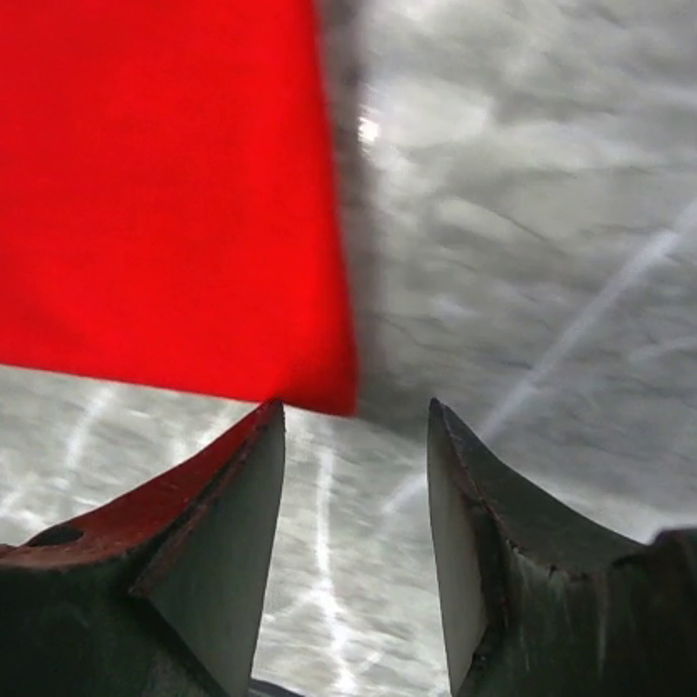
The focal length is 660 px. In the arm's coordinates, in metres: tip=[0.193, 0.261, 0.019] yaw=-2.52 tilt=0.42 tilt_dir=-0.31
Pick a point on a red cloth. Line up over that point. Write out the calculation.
Red cloth: pixel (84, 180)
Spot straight below the gripper: (364, 400)
Gap right in the picture ≈ -0.059 m
Gap up in the picture ≈ 0.051 m
Picture right, in the arm's axes = (cos(yaw), sin(yaw)) = (cos(-2.52), sin(-2.52)) = (-0.813, -0.582)
Picture up, in the arm's axes = (-sin(yaw), cos(yaw)) = (0.582, -0.813)
Move = gap right × picture right + gap up × picture up = -0.059 × (-0.813, -0.582) + 0.051 × (0.582, -0.813) = (0.078, -0.007) m
New position = tip + move = (0.193, 0.261) + (0.078, -0.007) = (0.271, 0.254) m
Distance to move = √(0.078² + (-0.007)²) = 0.078 m
Lined up before the move (within 0.02 m)? 0.078 ≥ 0.02, so no
